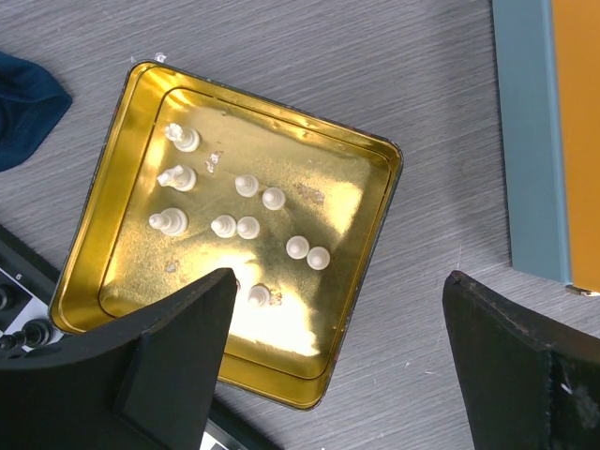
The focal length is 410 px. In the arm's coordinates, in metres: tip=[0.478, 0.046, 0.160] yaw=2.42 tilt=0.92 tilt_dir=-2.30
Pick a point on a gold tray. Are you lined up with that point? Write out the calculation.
Gold tray: at (333, 166)
Spot straight below the gripper: (336, 265)
Gap right in the picture ~ -0.002 m
Gap up in the picture ~ 0.070 m
Picture right, in the arm's axes = (cos(yaw), sin(yaw)) = (cos(2.42), sin(2.42)) = (-0.751, 0.661)
Picture up, in the arm's axes = (-sin(yaw), cos(yaw)) = (-0.661, -0.751)
Move = gap right * picture right + gap up * picture up = -0.002 * (-0.751, 0.661) + 0.070 * (-0.661, -0.751) = (-0.045, -0.054) m
Target = tip + move = (0.478, 0.046) + (-0.045, -0.054) = (0.433, -0.008) m
Distance to move = sqrt((-0.045)**2 + (-0.054)**2) = 0.070 m
Lined up (within 0.02 m)? 0.070 >= 0.02, so no
